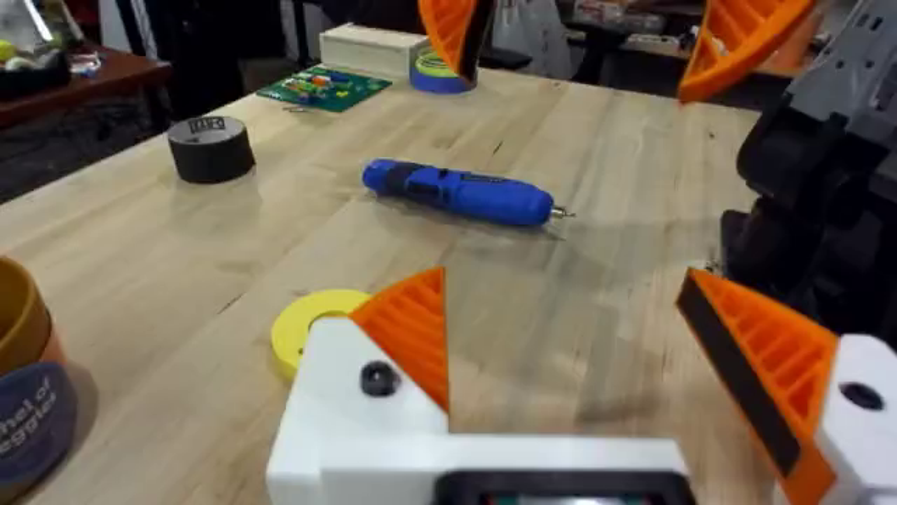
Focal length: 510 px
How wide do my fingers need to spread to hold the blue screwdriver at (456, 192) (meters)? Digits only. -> 0.045
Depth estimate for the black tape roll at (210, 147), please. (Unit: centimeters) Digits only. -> 57.1
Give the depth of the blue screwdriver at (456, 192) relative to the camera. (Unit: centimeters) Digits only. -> 52.5
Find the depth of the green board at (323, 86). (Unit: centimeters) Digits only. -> 86.9
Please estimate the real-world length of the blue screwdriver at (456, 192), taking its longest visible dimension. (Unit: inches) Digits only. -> 8.9
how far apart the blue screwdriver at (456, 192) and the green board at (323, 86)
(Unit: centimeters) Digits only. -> 46.6
